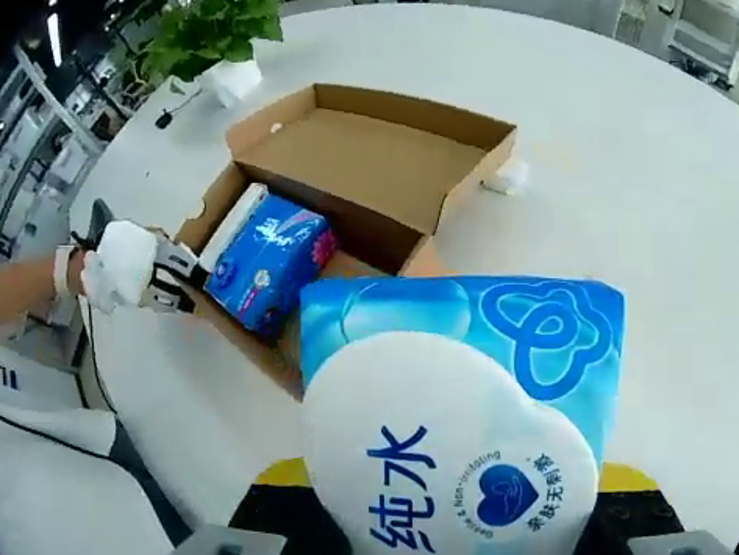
camera distance point (x=238, y=72) minus point (x=186, y=505)	318 millimetres
camera range to point (x=211, y=505)	298 millimetres
point (x=275, y=158) → point (x=186, y=505) length	445 millimetres
